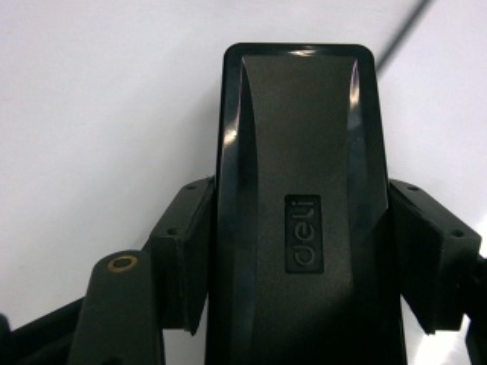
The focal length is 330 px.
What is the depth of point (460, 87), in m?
0.14
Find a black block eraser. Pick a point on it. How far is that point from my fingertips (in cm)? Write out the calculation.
Where the fingertips would meet: at (297, 204), depth ≈ 11.4 cm
Black block eraser: at (300, 199), depth ≈ 8.2 cm
Forward = object depth - fingertip depth = 8.2 - 11.4 = -3.2 cm
Right of the fingertips ≈ -0.2 cm
Down from the fingertips ≈ -0.3 cm
Straight-line distance = sqrt(forward^2 + right^2 + down^2) = sqrt((-3.2)^2 + (-0.2)^2 + (-0.3)^2) = 3.2 cm
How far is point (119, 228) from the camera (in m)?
0.13
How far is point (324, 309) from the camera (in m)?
0.07
